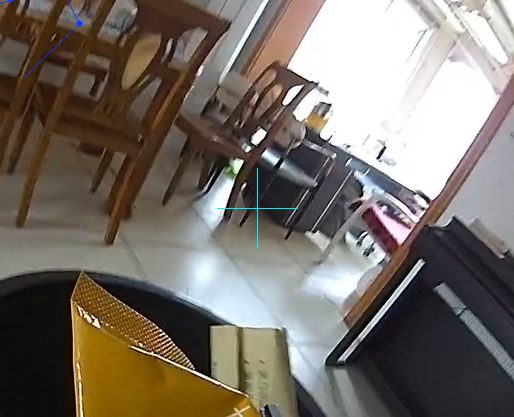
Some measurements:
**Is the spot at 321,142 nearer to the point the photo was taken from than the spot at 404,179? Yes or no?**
Yes

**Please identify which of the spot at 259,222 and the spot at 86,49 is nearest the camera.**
The spot at 86,49

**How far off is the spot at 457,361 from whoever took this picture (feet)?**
Approximately 6.0 feet

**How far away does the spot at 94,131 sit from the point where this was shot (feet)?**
Approximately 5.5 feet

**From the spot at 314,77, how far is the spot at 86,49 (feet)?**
Approximately 10.0 feet

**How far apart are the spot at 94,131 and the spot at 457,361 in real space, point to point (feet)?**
Approximately 5.9 feet

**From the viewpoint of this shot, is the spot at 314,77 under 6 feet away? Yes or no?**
No

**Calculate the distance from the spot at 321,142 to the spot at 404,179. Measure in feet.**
Approximately 5.4 feet

